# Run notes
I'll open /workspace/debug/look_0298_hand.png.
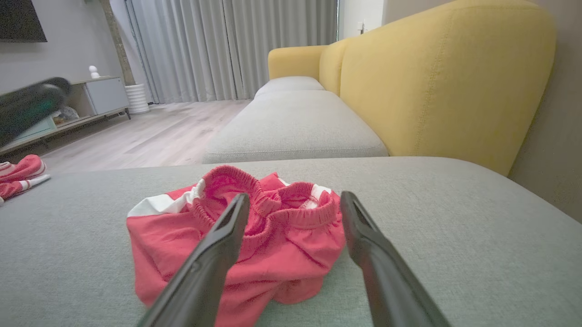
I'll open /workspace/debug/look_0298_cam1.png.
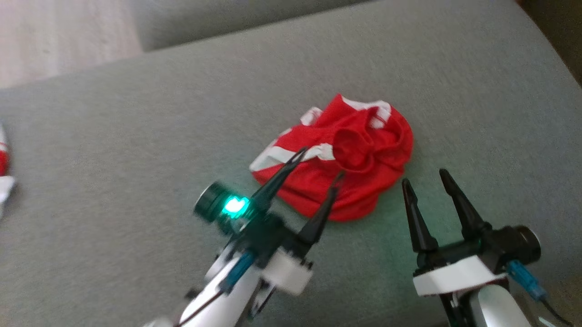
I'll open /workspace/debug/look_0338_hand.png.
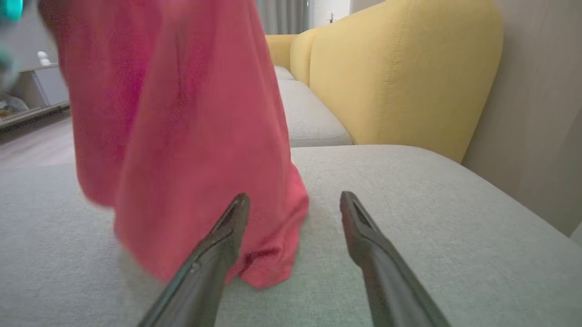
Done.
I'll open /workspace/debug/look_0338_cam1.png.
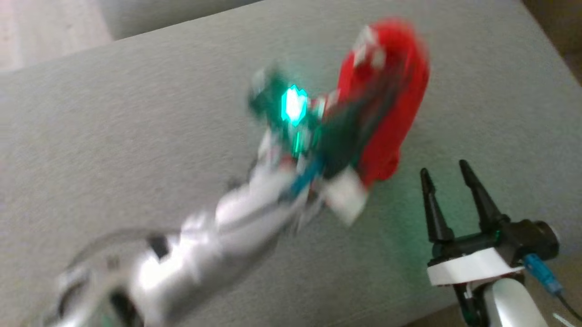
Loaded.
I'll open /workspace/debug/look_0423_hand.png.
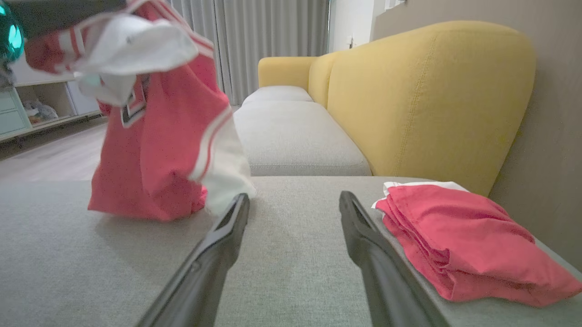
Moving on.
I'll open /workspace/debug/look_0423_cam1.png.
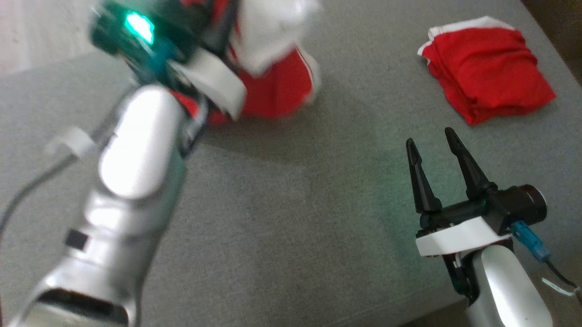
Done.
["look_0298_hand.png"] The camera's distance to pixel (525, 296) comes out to 0.183 metres.
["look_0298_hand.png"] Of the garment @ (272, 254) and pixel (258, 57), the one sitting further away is pixel (258, 57).
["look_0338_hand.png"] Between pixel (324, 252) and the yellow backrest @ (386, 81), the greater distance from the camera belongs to the yellow backrest @ (386, 81).
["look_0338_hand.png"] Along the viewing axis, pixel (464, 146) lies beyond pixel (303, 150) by 0.177 metres.
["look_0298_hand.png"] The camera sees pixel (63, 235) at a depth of 0.271 metres.
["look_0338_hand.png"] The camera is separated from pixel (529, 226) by 0.257 metres.
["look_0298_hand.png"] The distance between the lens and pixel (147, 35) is 3.179 metres.
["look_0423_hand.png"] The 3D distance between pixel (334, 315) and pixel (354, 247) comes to 0.139 metres.
